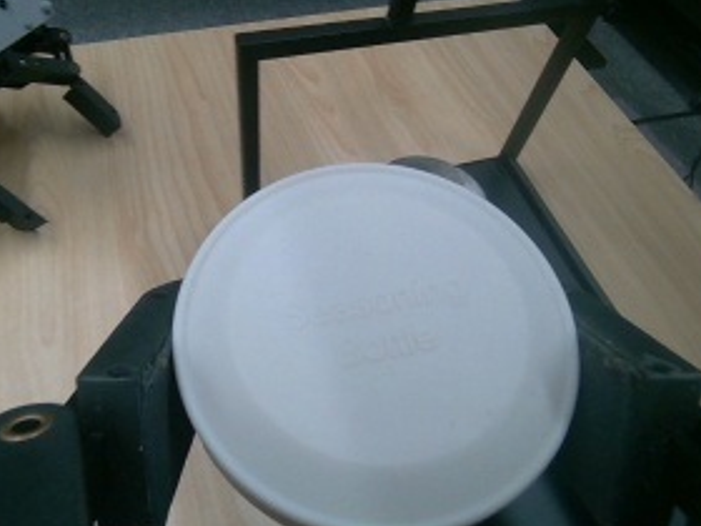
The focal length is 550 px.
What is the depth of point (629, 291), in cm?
36.7
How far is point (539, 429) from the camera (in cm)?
7.5
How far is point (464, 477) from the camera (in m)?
0.07
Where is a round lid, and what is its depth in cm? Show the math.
Position in the image: (376, 339)
Edge pixels: (265, 188), (484, 517)
Size in pixels = √((484 - 265)² + (517 - 188)²) = 395 px
Real size ≈ 6.0 cm
Distance = focal length · real size / size in pixels = 550 · 6.0 / 395 = 8.4 cm
